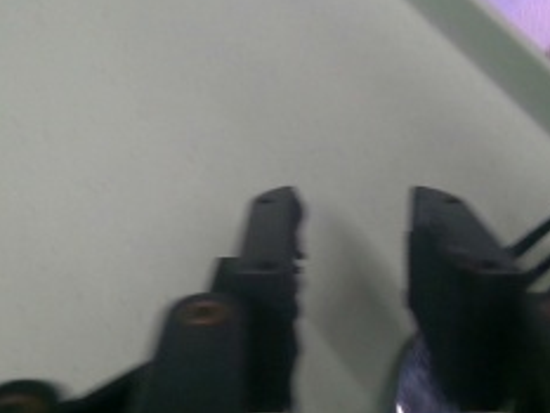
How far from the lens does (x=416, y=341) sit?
0.404 ft

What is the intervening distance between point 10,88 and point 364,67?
0.326 ft

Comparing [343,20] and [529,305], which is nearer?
[529,305]

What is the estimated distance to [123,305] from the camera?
13.0 centimetres

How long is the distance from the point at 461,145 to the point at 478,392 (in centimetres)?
7.6

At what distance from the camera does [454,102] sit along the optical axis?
13.7 cm

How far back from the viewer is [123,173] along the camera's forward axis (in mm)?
139

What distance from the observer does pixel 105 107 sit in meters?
0.144

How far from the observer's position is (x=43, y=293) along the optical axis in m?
0.132

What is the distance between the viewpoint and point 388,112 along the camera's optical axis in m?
0.138

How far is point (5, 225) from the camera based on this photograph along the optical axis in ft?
0.450

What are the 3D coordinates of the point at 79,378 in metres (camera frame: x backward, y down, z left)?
(-0.126, 0.041, 0.046)

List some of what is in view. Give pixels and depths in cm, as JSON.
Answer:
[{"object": "fork", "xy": [421, 395], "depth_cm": 12.0}]

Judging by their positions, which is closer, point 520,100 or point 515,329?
point 515,329

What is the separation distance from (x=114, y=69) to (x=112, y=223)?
0.045 meters

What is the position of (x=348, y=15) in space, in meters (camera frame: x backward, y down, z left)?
(-0.146, -0.055, -0.021)

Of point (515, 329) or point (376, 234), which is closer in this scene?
point (515, 329)
